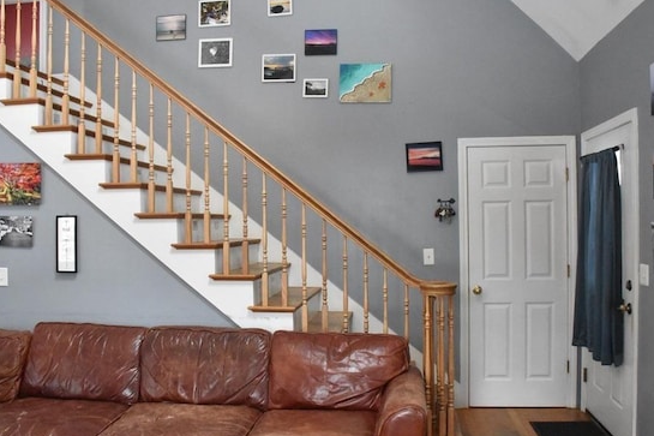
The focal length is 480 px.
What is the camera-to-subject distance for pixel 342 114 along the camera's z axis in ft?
12.5

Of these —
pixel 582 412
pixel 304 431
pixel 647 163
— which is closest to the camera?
pixel 304 431

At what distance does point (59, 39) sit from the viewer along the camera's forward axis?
13.6ft

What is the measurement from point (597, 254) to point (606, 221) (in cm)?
22

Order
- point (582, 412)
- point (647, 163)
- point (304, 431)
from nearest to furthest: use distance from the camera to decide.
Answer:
point (304, 431) → point (647, 163) → point (582, 412)

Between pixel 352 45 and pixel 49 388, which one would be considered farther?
pixel 352 45

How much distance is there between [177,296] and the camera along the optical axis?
2.98 metres

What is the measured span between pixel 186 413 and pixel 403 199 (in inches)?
85.9

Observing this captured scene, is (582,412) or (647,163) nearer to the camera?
(647,163)

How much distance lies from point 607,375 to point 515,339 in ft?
2.13

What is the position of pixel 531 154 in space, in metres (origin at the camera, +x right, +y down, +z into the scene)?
(1.55, -0.48, 3.67)

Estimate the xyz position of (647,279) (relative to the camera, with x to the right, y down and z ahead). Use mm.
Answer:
(1753, 336, 2639)

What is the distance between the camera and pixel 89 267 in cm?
305

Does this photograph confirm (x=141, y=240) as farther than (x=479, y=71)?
No

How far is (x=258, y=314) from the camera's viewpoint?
2857 mm

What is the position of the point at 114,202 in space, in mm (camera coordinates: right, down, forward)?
(-1325, -97, 2978)

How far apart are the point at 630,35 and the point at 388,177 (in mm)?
1752

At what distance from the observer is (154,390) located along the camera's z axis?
262 cm

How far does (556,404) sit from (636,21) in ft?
8.73

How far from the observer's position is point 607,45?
10.4 feet

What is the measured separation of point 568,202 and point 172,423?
3.10 m

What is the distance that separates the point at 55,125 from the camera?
302cm

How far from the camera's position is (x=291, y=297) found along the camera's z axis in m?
3.25
